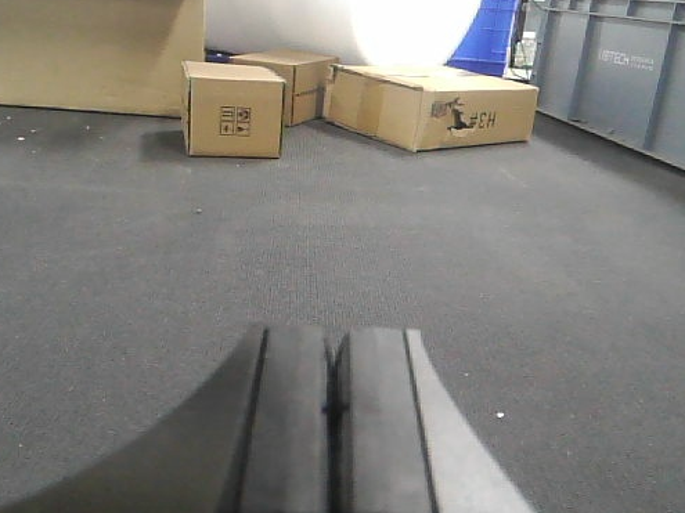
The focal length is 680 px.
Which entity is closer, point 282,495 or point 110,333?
point 282,495

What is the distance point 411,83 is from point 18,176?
1.651ft

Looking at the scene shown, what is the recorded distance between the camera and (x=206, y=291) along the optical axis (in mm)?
476

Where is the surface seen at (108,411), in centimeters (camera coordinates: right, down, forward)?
(-11.7, 7.7, 34.3)

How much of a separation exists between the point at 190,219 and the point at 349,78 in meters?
0.479

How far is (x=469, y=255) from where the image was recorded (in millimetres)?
588

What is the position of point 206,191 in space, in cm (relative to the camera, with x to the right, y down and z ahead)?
(-13.6, -6.5, 67.9)

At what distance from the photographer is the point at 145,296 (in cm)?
46.0

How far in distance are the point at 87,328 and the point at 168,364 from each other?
0.065 metres

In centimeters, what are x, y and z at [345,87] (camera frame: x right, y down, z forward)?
(0.4, -25.0, 100.4)

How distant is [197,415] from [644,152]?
1.019 metres

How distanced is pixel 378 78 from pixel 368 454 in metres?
0.913

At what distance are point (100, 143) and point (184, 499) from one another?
2.659ft

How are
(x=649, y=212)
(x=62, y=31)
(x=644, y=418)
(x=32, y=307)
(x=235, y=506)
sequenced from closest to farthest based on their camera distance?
1. (x=235, y=506)
2. (x=644, y=418)
3. (x=32, y=307)
4. (x=649, y=212)
5. (x=62, y=31)

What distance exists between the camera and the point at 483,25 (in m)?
1.542

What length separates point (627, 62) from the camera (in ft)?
3.402

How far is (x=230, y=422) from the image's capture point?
8.7 centimetres

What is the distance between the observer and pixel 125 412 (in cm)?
34.4

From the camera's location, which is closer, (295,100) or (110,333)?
(110,333)

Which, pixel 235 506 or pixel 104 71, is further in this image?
pixel 104 71

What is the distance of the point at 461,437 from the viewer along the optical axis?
8.9 cm

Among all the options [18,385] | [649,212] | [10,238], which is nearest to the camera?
[18,385]

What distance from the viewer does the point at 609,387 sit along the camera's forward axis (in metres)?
0.411
